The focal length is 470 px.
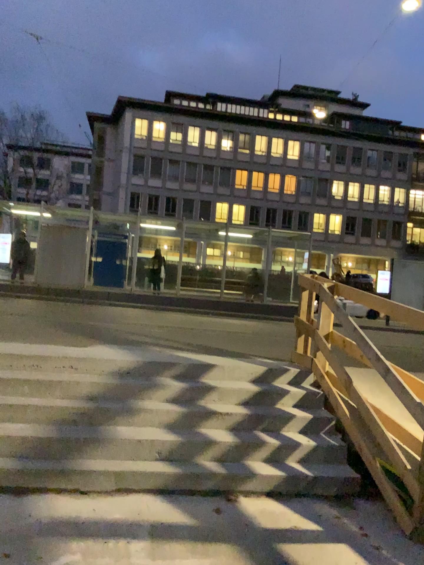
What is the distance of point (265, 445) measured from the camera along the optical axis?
4133 millimetres

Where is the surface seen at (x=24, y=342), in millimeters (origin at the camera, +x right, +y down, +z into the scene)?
(-1973, 695, 4941)

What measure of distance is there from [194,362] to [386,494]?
2.21 m

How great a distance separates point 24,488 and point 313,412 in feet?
8.64

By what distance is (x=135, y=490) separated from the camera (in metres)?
3.51

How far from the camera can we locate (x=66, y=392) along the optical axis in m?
4.31

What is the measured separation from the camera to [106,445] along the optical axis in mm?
3844

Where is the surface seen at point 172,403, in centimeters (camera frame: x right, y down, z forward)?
(-36, 120, 439)

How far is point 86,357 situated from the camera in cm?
475

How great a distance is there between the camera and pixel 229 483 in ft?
12.2

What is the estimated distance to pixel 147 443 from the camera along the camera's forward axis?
3953mm

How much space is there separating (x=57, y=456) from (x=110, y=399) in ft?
2.49

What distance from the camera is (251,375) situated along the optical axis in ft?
16.1

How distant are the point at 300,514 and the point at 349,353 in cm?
159

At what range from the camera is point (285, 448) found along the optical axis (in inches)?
163

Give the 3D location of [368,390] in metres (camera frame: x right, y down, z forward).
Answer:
(1.40, 1.02, 4.16)
